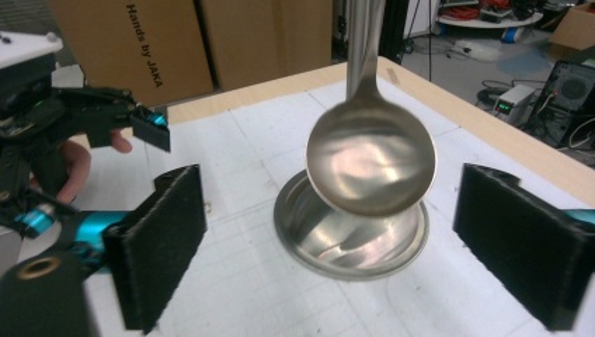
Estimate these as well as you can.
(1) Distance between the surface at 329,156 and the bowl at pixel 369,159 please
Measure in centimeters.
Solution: Around 2.2 cm.
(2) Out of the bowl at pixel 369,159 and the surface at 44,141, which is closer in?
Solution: The bowl at pixel 369,159.
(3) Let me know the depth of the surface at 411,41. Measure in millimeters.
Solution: Around 2231 mm.
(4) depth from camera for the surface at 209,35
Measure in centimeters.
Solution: Around 160.1 cm.
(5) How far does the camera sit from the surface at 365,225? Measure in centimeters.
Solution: Around 27.5 cm.
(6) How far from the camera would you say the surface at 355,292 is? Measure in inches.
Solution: Around 9.3 in.
